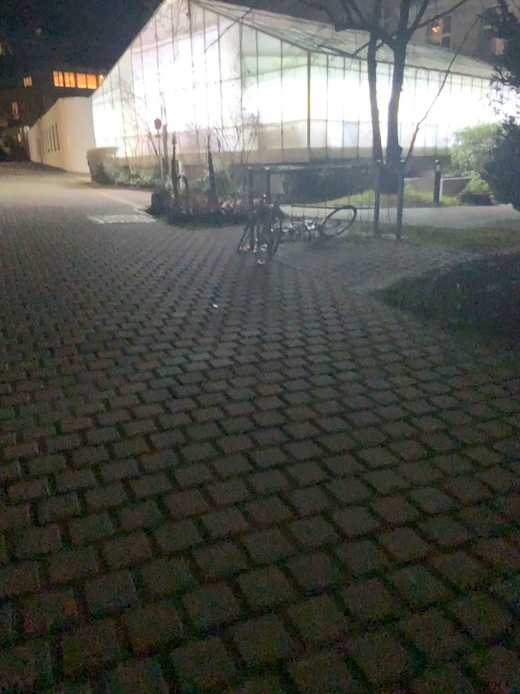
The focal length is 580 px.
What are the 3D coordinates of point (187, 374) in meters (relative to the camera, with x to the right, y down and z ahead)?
(-0.49, 0.24, 3.94)

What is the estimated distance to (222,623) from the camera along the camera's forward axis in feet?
6.05

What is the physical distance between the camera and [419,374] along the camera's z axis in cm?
399

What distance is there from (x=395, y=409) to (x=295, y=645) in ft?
6.17

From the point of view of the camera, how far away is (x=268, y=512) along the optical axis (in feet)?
7.93

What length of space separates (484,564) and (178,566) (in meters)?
1.13

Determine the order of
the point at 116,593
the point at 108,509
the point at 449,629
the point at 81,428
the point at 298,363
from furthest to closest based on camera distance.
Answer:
the point at 298,363, the point at 81,428, the point at 108,509, the point at 116,593, the point at 449,629

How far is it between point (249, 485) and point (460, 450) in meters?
1.13

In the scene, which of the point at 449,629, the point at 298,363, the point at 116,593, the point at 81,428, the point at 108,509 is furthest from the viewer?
the point at 298,363

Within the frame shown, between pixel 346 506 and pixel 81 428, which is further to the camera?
pixel 81 428

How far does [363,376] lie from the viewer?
155 inches

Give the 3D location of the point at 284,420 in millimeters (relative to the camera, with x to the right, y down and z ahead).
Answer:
(144, 455, 3252)

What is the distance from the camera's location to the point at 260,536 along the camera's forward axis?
89.1 inches

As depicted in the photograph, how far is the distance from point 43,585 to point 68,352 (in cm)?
263

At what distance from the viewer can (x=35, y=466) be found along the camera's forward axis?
277cm

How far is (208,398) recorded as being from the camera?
3537 millimetres

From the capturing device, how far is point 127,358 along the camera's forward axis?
14.0 ft

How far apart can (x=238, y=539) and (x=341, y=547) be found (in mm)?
397

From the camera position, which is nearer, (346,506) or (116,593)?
(116,593)

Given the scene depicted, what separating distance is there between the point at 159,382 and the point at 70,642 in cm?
214

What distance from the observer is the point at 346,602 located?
6.35 feet

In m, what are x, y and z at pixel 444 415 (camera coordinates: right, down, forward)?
(1.08, 0.44, 3.37)

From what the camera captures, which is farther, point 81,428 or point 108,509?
point 81,428
